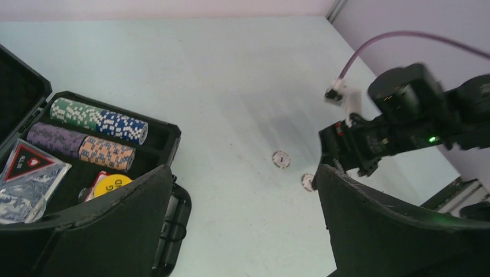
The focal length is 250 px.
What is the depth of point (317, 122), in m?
0.632
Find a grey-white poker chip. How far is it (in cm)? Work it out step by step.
Position in the image: (281, 160)
Edge pixels: (274, 152), (287, 166)
Size in the image = sqrt((287 - 274)**2 + (166 - 152)**2) = 19 px
Physical size ~ 4.1 cm
Distance from the camera = focal length * physical size / size in the image = 250 * 4.1 / 19 = 53.9 cm
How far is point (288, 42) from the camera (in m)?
0.775
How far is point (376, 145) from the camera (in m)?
0.373
